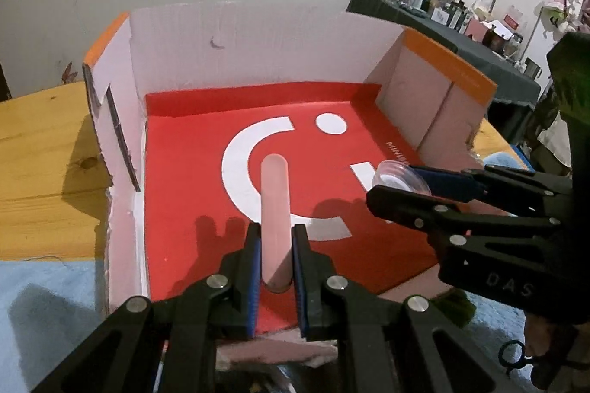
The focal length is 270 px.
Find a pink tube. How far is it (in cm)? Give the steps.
Position in the image: (275, 211)
Edge pixels: (260, 224), (291, 223)
Span in the image = sqrt((291 - 260)**2 + (224 - 223)**2) = 31 px
Actual span ~ 1.3 cm
Depth = focal length * actual span / span in the image = 270 * 1.3 / 31 = 11.3 cm
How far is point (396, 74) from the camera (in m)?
0.273
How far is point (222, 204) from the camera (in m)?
0.183
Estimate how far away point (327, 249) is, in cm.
16.7
